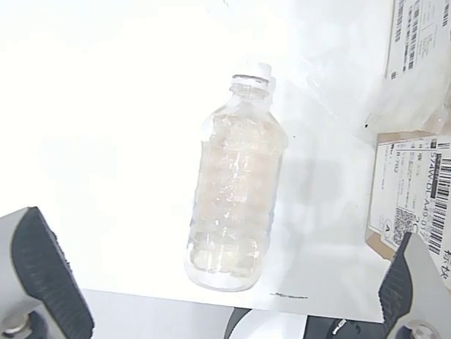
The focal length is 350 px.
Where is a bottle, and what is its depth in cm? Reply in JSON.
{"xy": [244, 142], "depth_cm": 26.5}
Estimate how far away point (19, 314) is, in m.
0.08
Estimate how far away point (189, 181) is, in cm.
32.4
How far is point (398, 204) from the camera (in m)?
0.25
